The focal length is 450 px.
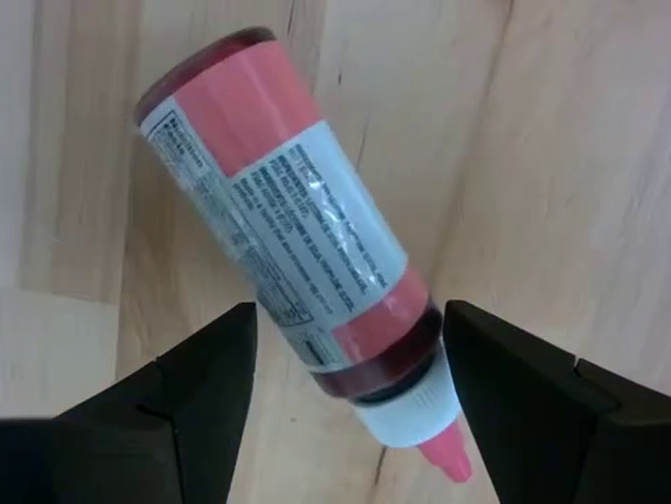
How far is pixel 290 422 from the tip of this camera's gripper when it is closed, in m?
0.046

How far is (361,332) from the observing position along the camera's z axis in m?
0.096

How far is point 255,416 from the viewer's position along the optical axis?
0.135m

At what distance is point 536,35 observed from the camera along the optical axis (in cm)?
11.3

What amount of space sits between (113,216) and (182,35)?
0.161 feet

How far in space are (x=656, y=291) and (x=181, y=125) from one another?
0.437 feet

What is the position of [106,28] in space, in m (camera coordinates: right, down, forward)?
(-0.055, -0.054, 0.107)

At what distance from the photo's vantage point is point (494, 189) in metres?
0.122

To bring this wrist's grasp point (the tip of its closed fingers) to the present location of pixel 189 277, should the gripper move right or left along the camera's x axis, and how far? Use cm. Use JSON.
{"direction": "left", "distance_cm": 4.6}

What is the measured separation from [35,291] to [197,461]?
0.086 m

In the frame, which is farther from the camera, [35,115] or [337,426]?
[337,426]

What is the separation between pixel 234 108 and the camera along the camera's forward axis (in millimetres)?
82

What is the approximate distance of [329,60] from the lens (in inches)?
4.40

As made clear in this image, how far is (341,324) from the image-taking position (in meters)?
0.095

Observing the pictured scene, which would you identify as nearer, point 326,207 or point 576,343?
point 326,207

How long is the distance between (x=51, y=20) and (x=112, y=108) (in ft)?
0.079

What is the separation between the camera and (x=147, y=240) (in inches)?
4.73

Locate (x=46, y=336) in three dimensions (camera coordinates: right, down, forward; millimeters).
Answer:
(-82, 24, 125)

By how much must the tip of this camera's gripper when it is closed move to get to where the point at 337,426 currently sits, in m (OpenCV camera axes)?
(-0.006, 0.034, 0.027)

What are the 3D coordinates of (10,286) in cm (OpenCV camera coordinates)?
(-9.0, 0.9, 12.1)

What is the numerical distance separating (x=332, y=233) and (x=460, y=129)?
51mm

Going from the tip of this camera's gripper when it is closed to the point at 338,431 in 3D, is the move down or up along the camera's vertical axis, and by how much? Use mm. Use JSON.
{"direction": "down", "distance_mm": 36}

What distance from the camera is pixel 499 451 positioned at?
0.273ft

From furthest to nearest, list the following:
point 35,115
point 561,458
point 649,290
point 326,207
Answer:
point 649,290 → point 35,115 → point 326,207 → point 561,458

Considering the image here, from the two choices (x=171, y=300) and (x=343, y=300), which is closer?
(x=343, y=300)

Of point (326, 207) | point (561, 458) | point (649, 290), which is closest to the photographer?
point (561, 458)

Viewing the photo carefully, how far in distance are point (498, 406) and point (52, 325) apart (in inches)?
4.61
